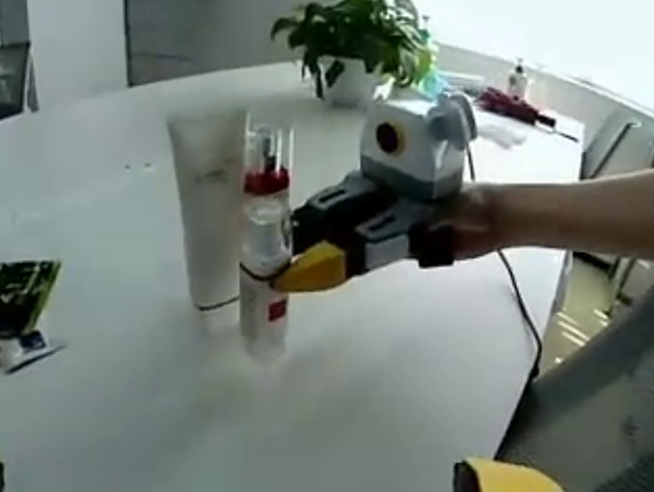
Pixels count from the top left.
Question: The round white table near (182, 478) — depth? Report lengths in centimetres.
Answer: Its depth is about 23.9 cm.

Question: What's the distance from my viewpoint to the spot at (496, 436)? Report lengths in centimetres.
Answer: The spot at (496, 436) sits about 30.0 cm away.

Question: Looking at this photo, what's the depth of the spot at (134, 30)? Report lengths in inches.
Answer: Approximately 125.9 in.

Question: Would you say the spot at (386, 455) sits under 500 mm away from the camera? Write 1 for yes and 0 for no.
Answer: 1

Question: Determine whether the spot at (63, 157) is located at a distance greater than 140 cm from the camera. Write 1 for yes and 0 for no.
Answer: 0

